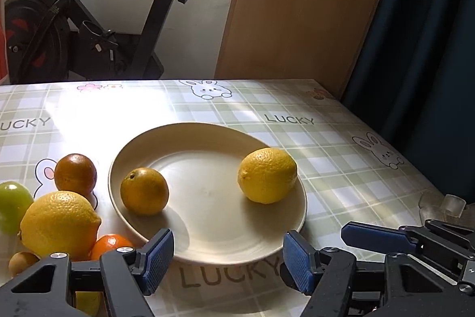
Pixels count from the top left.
- Getting the small orange located at 144,191 to the green fruit located at 9,201 means moving it which way on screen, right or left?
= left
- Looking at the frame, which way is the small orange located at 144,191 from the cream plate located at 233,247, up or down?
= up
- To place the bigger lemon at the cream plate located at 233,247, which direction across the image would it travel, left or right?
= right
